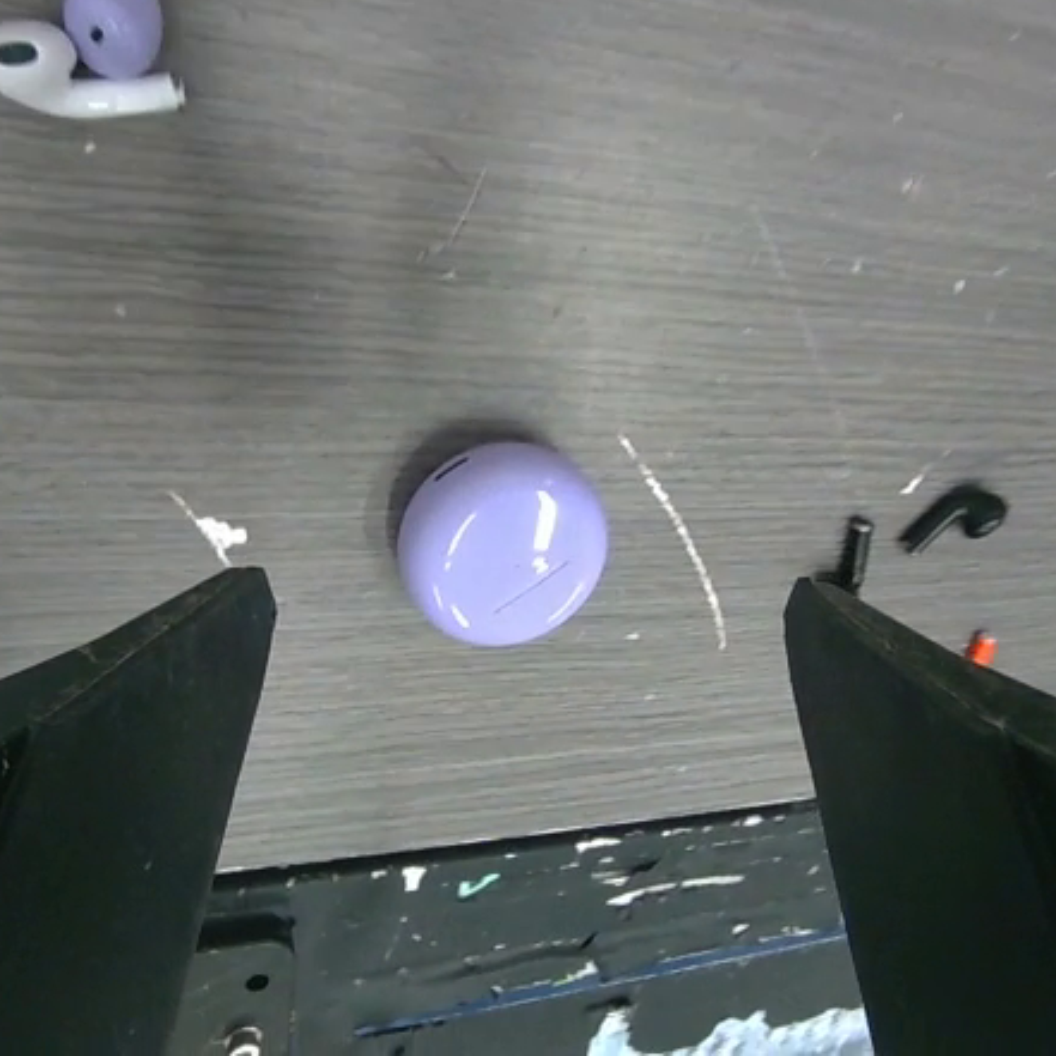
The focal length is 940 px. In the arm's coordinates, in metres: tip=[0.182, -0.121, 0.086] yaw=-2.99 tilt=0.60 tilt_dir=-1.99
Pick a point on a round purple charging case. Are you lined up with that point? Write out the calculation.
Round purple charging case: at (501, 542)
Going straight down, the gripper lands at: (414, 441)
Error right in the image ≈ 0.014 m
Error up in the image ≈ -0.018 m
Image right, in the arm's axes = (cos(yaw), sin(yaw)) = (cos(-2.99), sin(-2.99)) = (-0.989, -0.151)
Image up, in the arm's axes = (-sin(yaw), cos(yaw)) = (0.151, -0.989)
Move = error right × image right + error up × image up = 0.014 × (-0.989, -0.151) + (-0.018) × (0.151, -0.989) = (-0.017, 0.016) m
Goal = tip + move = (0.182, -0.121) + (-0.017, 0.016) = (0.165, -0.105) m
Distance to move = √((-0.017)² + 0.016²) = 0.023 m
Lined up (within 0.02 m)? 0.023 ≥ 0.02, so no
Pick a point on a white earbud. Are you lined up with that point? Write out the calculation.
White earbud: at (51, 75)
Going straight down, the gripper lands at: (414, 441)
Error right in the image ≈ -0.062 m
Error up in the image ≈ 0.075 m
Image right, in the arm's axes = (cos(yaw), sin(yaw)) = (cos(-2.99), sin(-2.99)) = (-0.989, -0.151)
Image up, in the arm's axes = (-sin(yaw), cos(yaw)) = (0.151, -0.989)
Move = error right × image right + error up × image up = -0.062 × (-0.989, -0.151) + 0.075 × (0.151, -0.989) = (0.073, -0.065) m
Goal = tip + move = (0.182, -0.121) + (0.073, -0.065) = (0.255, -0.186) m
Distance to move = √(0.073² + (-0.065)²) = 0.098 m
Lined up (within 0.02 m)? 0.098 ≥ 0.02, so no
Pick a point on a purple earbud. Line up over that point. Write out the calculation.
Purple earbud: at (108, 13)
Going straight down, the gripper lands at: (414, 441)
Error right in the image ≈ -0.052 m
Error up in the image ≈ 0.085 m
Image right, in the arm's axes = (cos(yaw), sin(yaw)) = (cos(-2.99), sin(-2.99)) = (-0.989, -0.151)
Image up, in the arm's axes = (-sin(yaw), cos(yaw)) = (0.151, -0.989)
Move = error right × image right + error up × image up = -0.052 × (-0.989, -0.151) + 0.085 × (0.151, -0.989) = (0.064, -0.076) m
Goal = tip + move = (0.182, -0.121) + (0.064, -0.076) = (0.246, -0.197) m
Distance to move = √(0.064² + (-0.076)²) = 0.099 m
Lined up already (within 0.02 m)? 0.099 ≥ 0.02, so no
